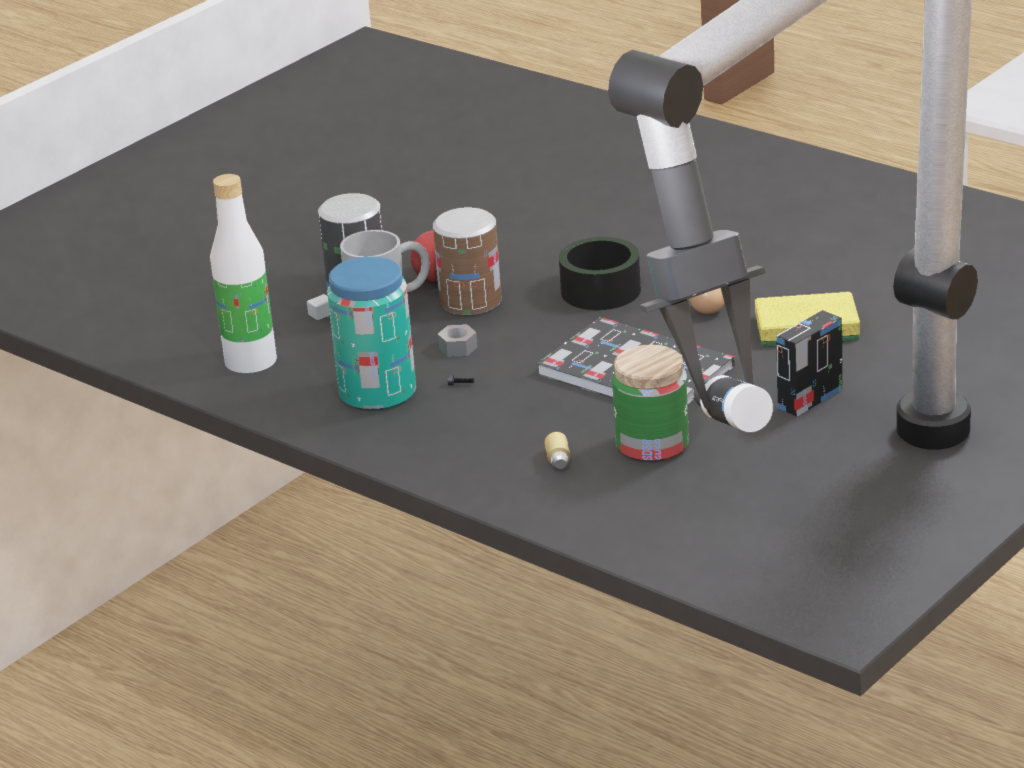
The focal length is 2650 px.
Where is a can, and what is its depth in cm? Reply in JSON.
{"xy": [467, 261], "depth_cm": 308.4}
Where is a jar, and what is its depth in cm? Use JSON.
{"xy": [650, 403], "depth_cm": 277.5}
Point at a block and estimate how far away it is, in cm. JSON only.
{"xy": [318, 307], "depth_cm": 313.2}
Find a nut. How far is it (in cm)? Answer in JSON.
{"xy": [457, 340], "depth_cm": 303.4}
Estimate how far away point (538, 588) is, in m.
3.79
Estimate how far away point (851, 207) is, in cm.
330.3
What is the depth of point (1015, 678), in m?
3.53
